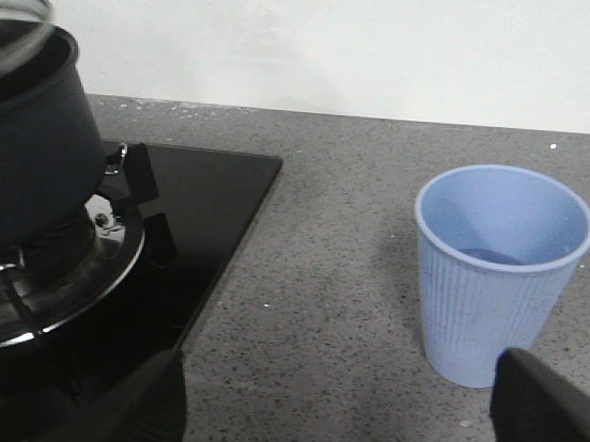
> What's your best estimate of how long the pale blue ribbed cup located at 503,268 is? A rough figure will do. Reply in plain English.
It's about 12 centimetres long.
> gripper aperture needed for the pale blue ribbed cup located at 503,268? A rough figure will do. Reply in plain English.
About 8 centimetres across.
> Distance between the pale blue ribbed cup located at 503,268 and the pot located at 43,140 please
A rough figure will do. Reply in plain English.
That's roughly 24 centimetres.
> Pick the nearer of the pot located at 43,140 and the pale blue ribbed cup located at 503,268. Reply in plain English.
The pale blue ribbed cup sits closer.
